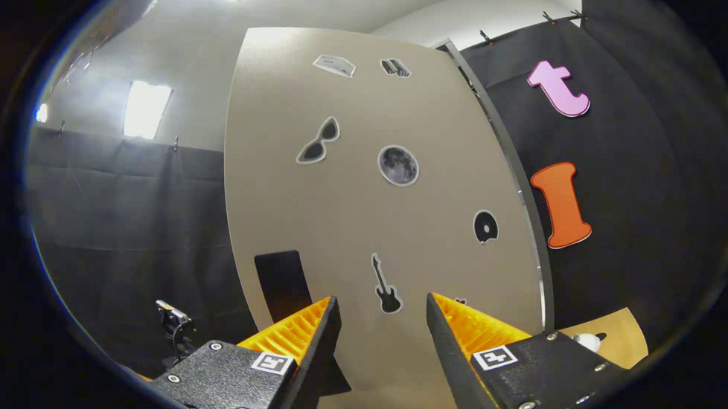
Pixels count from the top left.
Between the surface at 330,301 and the surface at 513,73, how much farther out is the latter in inches? -> roughly 17.8 inches
What depth would a depth sensor at the camera report for the surface at 525,137 in inches? -> roughly 23.7 inches
For this image, determine the depth of the surface at 562,262. I need it in inches. -> roughly 20.5 inches
Determine whether the surface at 551,150 is positioned at a distance of less than 50 inches from the camera. Yes or no? -> yes
How far is the surface at 532,152 from me, looking through this camera in inches? -> roughly 23.3 inches
depth from camera for the surface at 524,36
I need it in inches. -> roughly 20.7 inches
Determine the distance from the surface at 532,152 to the surface at 562,262. I need it in inches. -> roughly 16.0 inches
